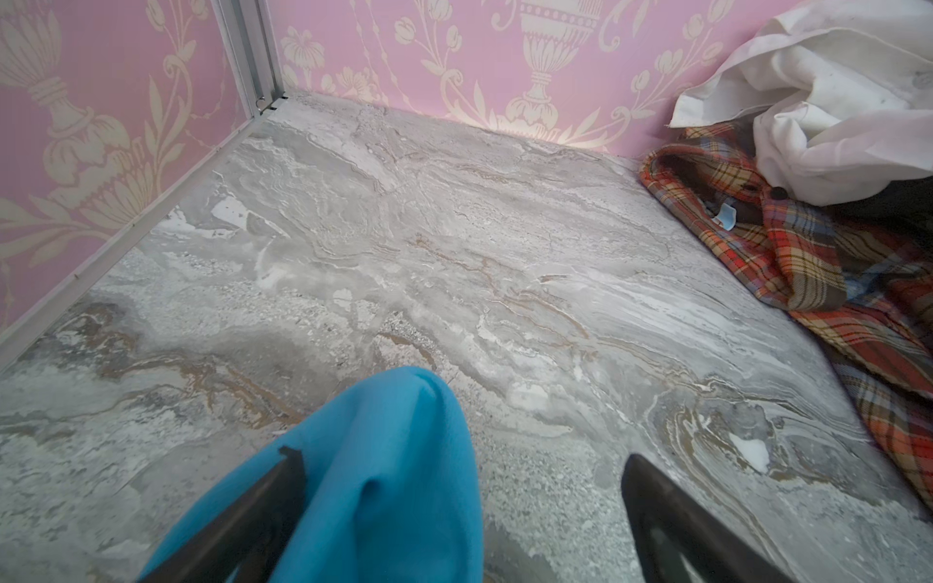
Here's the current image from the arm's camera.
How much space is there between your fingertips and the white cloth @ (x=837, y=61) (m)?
about 0.433 metres
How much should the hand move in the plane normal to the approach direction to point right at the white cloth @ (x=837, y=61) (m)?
right 0.322 metres, up 0.123 metres
